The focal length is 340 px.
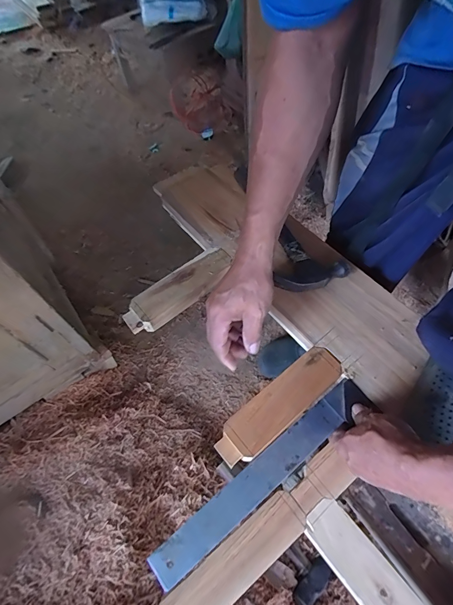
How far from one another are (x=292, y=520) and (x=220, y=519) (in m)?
0.100

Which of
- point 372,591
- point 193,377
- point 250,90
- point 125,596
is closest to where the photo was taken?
point 372,591

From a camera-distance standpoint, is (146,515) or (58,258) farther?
(58,258)

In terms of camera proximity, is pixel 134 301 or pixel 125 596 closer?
pixel 134 301

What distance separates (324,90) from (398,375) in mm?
345

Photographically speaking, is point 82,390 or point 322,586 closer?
point 322,586

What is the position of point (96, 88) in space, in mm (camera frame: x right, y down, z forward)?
(-813, -1337, 2103)

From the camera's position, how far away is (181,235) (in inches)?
50.36

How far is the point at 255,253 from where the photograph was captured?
38.1 centimetres

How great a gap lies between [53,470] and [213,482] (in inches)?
14.35

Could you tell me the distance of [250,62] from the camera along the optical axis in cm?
115.6

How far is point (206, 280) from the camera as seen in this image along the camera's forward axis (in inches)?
20.43

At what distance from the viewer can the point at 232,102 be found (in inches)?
71.48

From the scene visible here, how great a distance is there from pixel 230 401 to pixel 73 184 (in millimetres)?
1328

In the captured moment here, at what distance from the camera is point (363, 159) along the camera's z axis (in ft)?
1.600

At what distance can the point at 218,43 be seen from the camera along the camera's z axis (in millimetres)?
1469

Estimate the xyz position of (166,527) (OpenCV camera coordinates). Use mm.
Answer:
(-126, 468, 702)

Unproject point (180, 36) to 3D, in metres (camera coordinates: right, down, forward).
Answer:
(-0.218, -1.260, 1.596)

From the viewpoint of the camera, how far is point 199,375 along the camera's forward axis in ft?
3.188

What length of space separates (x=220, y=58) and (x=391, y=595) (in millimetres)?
2171

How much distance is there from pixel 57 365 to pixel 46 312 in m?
0.202

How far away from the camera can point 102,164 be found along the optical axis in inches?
68.03

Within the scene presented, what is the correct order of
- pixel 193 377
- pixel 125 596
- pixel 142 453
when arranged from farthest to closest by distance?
pixel 193 377 → pixel 142 453 → pixel 125 596
